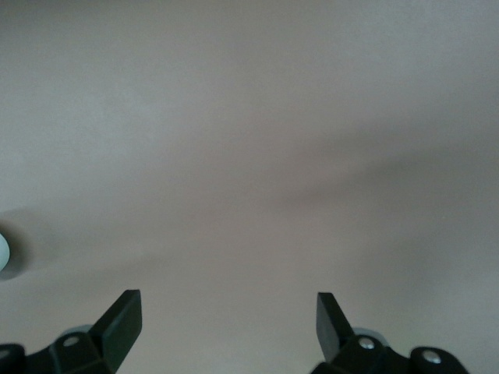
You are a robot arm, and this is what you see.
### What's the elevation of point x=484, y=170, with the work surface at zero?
0.00 m

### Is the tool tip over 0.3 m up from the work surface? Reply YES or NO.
YES

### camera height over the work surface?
0.51 m

